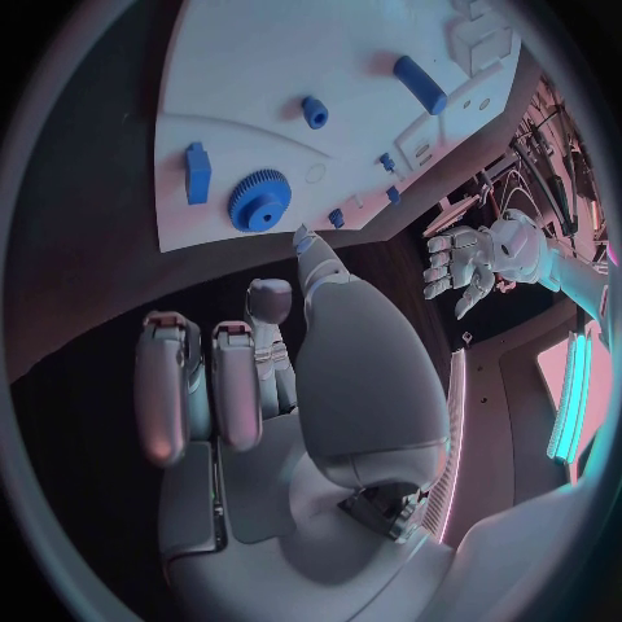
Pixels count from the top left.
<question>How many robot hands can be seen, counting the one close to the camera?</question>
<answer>Two</answer>
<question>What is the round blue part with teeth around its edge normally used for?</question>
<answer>Transmitting rotation between machine parts</answer>
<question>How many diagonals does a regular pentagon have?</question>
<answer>Five diagonals</answer>
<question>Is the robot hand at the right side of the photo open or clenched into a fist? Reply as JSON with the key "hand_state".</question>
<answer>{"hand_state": "open"}</answer>
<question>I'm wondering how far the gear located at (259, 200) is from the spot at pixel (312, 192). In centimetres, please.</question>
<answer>8.0 cm.</answer>
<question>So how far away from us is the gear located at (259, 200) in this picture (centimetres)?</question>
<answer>13.1 cm.</answer>
